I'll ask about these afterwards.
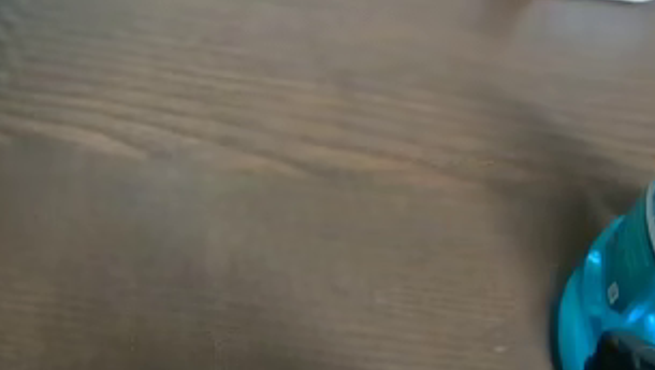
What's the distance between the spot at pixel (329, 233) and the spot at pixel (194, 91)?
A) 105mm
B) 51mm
A
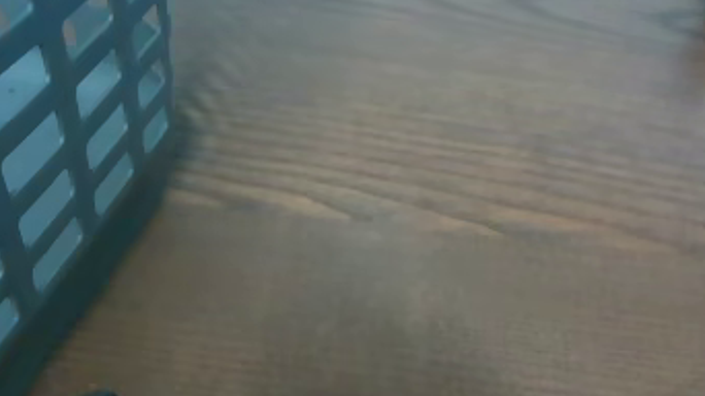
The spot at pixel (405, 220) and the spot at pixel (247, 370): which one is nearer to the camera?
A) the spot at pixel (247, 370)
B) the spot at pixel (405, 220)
A
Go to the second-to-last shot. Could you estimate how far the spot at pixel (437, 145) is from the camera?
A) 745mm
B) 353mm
B
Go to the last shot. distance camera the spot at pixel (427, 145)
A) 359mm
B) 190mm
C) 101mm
A
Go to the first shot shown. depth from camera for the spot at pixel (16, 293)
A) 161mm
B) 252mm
B
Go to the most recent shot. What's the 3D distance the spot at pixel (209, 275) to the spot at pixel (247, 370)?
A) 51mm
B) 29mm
A
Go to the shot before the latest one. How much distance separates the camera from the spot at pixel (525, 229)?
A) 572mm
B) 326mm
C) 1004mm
B
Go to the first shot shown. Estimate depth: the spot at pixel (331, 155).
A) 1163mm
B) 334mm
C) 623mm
B
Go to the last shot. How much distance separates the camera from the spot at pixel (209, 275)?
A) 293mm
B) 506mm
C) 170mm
A
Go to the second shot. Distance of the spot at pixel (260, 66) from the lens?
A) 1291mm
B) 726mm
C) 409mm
C
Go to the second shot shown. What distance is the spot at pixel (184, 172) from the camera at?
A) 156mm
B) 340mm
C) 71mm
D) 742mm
B
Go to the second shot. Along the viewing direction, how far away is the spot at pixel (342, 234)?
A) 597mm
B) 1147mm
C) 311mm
C
